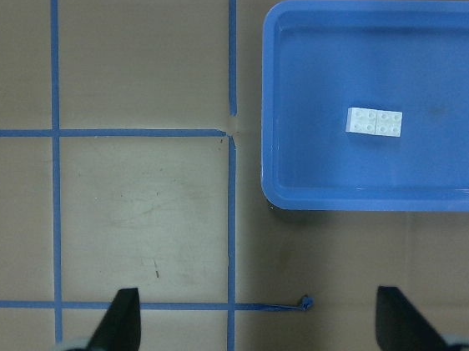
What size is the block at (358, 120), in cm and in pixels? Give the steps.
Real size ≈ 3.6 cm
Opposite edges: (347, 119), (376, 122)
Size in pixels = sqrt((376 - 347)^2 + (122 - 119)^2) = 29 px
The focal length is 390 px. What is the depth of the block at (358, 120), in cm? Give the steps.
Distance from the camera = focal length * real size / size in pixels = 390 * 3.6 / 29 = 48.4 cm
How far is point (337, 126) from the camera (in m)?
0.523
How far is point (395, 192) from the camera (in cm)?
52.0
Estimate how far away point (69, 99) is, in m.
0.530
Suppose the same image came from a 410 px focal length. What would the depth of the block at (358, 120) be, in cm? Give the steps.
Distance from the camera = focal length * real size / size in pixels = 410 * 3.6 / 29 = 50.9 cm
